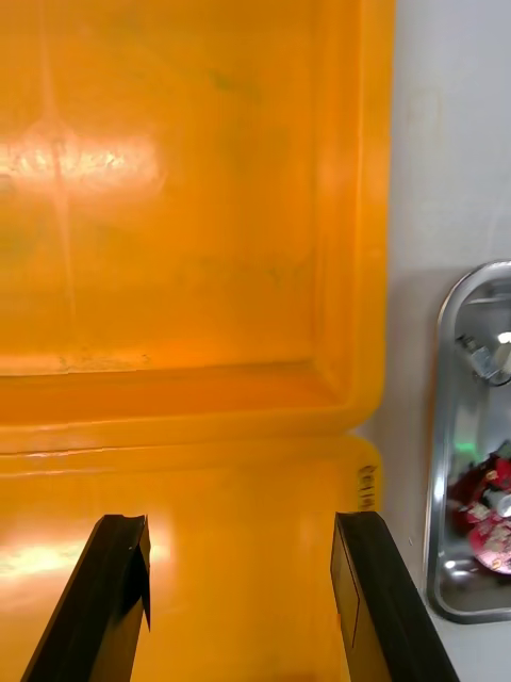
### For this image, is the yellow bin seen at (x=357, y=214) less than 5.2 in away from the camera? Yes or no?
no

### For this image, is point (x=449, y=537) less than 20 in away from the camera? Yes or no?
yes

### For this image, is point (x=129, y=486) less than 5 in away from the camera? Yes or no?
no

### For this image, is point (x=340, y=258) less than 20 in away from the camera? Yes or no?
yes

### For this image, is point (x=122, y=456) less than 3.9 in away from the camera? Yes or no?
no

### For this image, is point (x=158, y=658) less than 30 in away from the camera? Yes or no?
yes

